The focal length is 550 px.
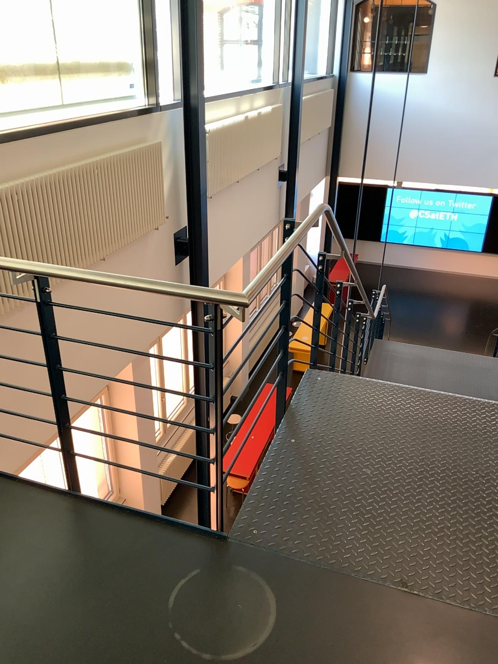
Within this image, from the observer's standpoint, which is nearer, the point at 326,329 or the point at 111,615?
the point at 111,615

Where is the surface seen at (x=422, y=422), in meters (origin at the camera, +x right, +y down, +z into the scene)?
(0.85, 0.48, 2.68)

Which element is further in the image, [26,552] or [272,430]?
[272,430]

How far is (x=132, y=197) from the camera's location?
4703 mm

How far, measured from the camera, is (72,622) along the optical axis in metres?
1.72

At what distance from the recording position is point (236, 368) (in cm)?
189

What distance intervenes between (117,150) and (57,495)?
302cm

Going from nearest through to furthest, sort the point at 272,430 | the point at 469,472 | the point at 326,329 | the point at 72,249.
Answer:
the point at 469,472, the point at 272,430, the point at 72,249, the point at 326,329

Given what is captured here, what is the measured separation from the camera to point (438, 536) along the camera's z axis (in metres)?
2.05

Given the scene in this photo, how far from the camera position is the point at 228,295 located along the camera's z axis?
1615mm

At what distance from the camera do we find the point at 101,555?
1.95 meters

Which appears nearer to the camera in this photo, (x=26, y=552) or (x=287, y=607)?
(x=287, y=607)

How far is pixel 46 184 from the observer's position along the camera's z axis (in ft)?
11.7

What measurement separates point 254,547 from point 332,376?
121 centimetres

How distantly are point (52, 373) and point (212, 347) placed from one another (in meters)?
0.72

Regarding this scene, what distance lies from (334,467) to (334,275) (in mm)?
1766

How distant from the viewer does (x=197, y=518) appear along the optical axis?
2.09m

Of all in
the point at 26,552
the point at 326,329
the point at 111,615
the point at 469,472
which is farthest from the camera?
the point at 326,329

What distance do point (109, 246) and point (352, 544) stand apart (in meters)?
3.17

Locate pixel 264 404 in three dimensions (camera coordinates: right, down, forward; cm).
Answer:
(7, 36, 245)

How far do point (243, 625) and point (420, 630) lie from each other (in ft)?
1.80

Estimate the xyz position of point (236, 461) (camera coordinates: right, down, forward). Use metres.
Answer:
(-0.05, 0.54, 2.16)

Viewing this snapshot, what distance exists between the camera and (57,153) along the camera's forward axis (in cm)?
376
